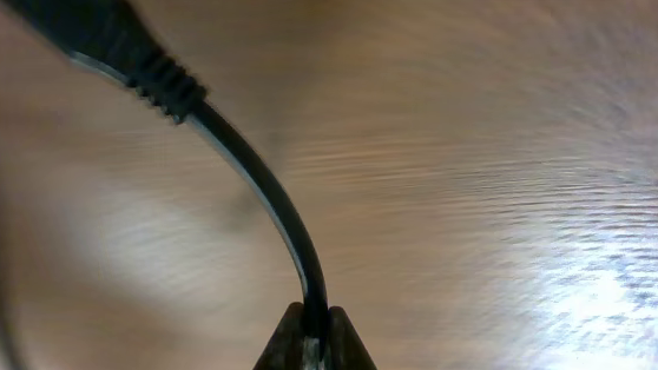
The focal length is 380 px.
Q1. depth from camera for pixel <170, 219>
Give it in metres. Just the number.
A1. 0.162

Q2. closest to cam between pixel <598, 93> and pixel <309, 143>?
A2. pixel <598, 93>

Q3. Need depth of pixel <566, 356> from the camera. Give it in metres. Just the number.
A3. 0.140

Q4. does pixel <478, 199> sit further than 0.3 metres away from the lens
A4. nope

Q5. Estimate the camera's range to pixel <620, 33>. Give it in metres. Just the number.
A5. 0.100

